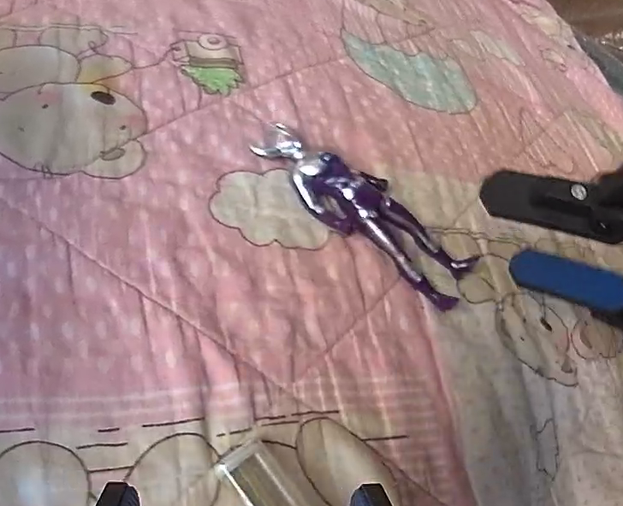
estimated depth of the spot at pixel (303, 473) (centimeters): 17.3
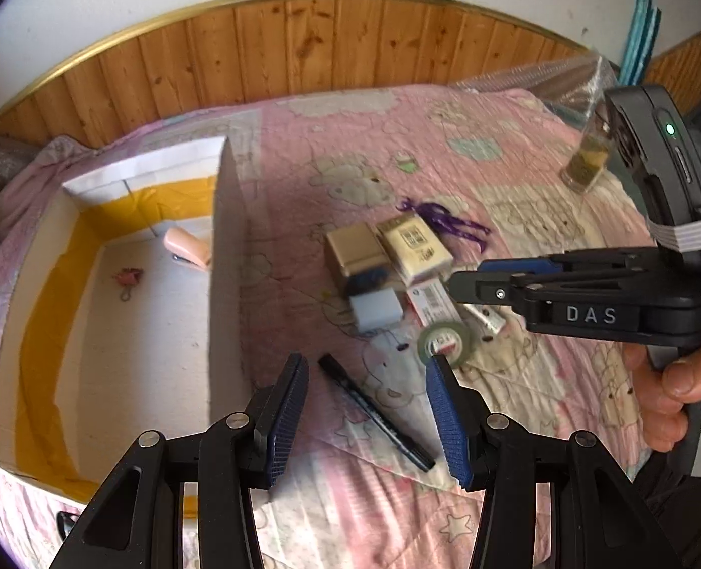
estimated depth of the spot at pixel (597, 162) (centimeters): 38.5
